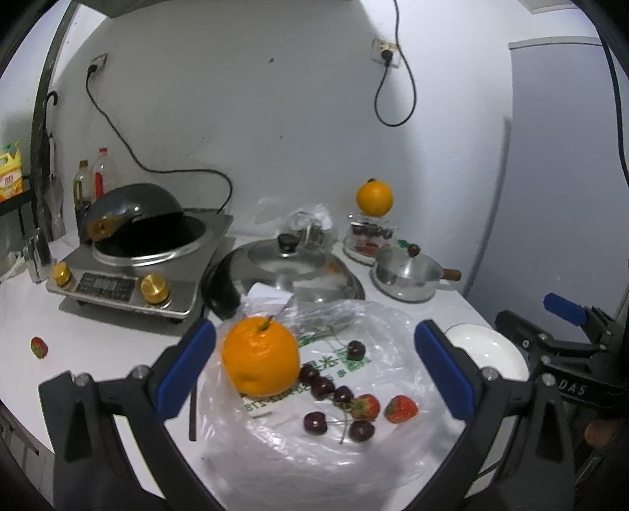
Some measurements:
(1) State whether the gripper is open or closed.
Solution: It is open
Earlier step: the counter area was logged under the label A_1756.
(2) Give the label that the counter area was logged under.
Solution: A_1756
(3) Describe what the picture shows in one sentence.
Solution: A gripper with blue pads reaches over a white counter holding fruit on a plastic bag, pans and an electric cooktop.
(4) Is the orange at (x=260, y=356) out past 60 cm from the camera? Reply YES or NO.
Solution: NO
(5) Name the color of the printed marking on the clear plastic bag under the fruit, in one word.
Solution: Green
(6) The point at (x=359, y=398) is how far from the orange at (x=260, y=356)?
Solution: Best guess: 12.3 cm.
